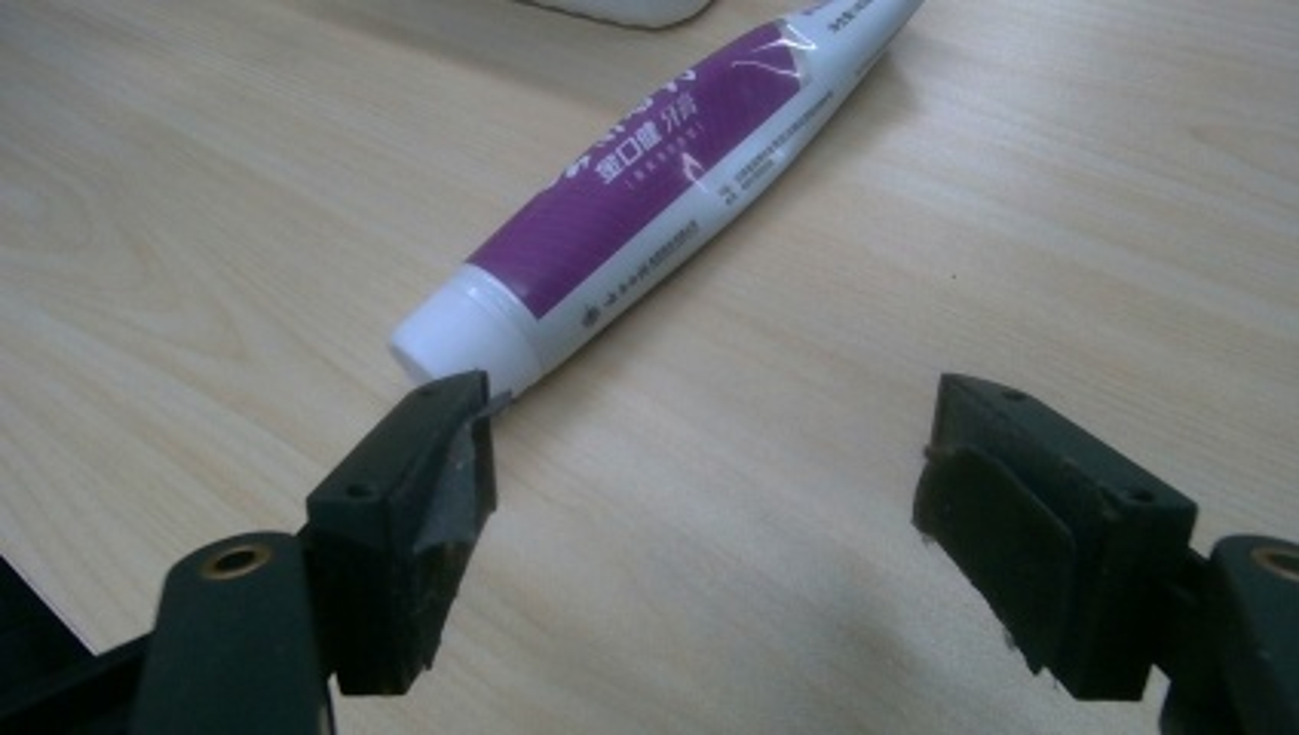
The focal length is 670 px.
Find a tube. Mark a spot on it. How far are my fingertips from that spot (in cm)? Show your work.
Where the fingertips would meet: at (700, 418), depth ≈ 11.2 cm
Tube: at (684, 163), depth ≈ 15.7 cm
Ahead = object depth − fingertip depth = 15.7 − 11.2 = 4.5 cm
Right of the fingertips ≈ 0.0 cm
Down from the fingertips ≈ -5.7 cm
Straight-line distance = √(ahead² + right² + down²) = √(4.5² + 0.0² + (-5.7)²) = 7.3 cm
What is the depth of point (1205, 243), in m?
0.162
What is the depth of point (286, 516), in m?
0.142
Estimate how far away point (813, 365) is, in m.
0.152
